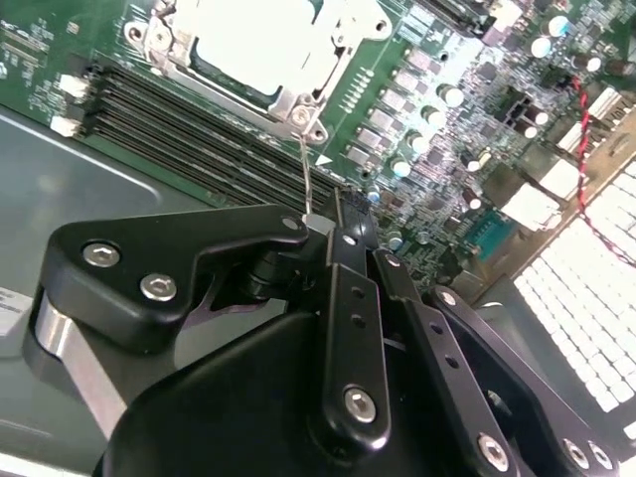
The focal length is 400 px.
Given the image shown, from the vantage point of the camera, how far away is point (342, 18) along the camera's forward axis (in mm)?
167

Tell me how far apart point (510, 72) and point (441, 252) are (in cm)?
10.2

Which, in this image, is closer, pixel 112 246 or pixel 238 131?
pixel 112 246

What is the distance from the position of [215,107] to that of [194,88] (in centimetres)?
1.2

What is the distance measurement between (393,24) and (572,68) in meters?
0.087

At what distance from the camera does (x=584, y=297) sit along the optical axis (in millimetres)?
158

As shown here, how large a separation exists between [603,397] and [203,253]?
14.5 centimetres

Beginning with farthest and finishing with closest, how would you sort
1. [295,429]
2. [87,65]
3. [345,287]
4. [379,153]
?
[379,153], [87,65], [345,287], [295,429]

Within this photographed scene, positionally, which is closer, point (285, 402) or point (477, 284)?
point (285, 402)

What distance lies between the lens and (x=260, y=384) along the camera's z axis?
69 millimetres

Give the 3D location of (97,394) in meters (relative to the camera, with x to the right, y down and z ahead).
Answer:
(-0.038, 0.028, 0.068)

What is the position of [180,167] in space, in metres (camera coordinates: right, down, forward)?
(-0.071, -0.035, 0.205)

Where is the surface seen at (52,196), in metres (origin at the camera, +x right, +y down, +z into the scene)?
(-0.137, -0.020, 0.202)

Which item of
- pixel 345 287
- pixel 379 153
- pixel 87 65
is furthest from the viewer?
pixel 379 153

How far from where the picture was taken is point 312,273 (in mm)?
112

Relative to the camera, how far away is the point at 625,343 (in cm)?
13.7

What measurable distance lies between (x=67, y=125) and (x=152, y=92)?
1.61 inches

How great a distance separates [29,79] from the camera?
0.606 feet

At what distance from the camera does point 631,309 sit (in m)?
0.140

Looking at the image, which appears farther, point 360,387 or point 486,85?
point 486,85

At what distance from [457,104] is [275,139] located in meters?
0.088

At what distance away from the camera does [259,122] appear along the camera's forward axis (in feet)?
0.630

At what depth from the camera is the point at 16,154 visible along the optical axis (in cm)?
19.2
